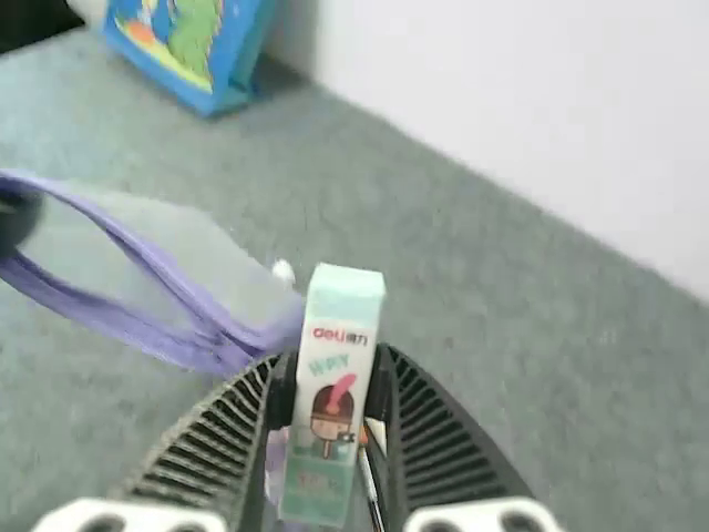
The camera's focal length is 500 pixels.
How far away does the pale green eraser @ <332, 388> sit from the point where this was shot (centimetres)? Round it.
around 12 cm
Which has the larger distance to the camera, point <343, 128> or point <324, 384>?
point <343, 128>
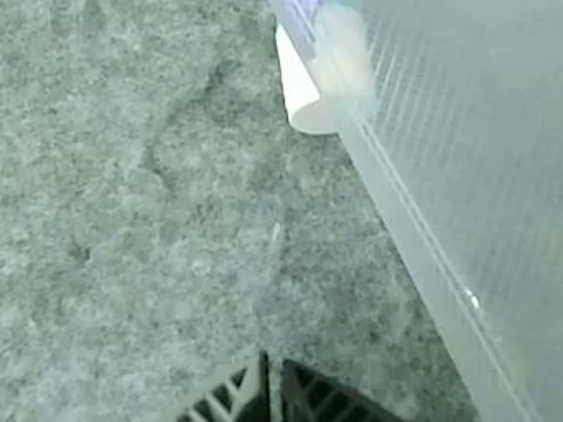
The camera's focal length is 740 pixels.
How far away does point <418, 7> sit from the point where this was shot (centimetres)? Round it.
around 17 cm
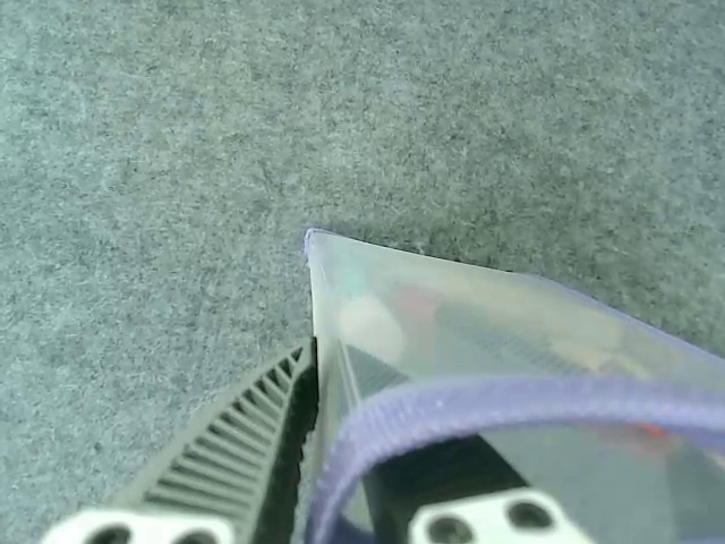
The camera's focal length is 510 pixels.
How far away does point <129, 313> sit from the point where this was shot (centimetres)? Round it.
around 27 cm
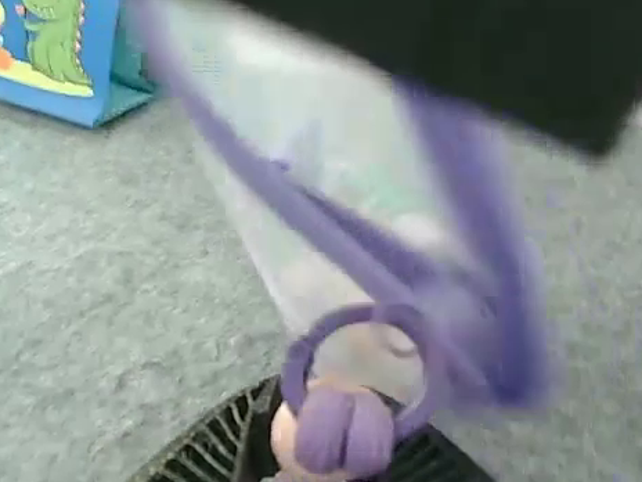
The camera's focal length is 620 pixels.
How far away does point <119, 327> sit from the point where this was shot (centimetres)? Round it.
around 35 cm
